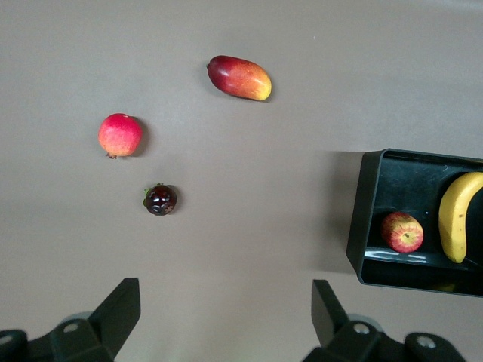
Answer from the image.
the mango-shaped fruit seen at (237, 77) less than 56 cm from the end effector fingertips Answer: Yep.
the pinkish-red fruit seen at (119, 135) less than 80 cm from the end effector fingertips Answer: Yep.
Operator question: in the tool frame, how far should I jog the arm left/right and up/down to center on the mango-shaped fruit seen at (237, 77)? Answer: 0.2 cm left, then 21.7 cm up.
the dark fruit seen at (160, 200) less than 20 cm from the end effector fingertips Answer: Nope.
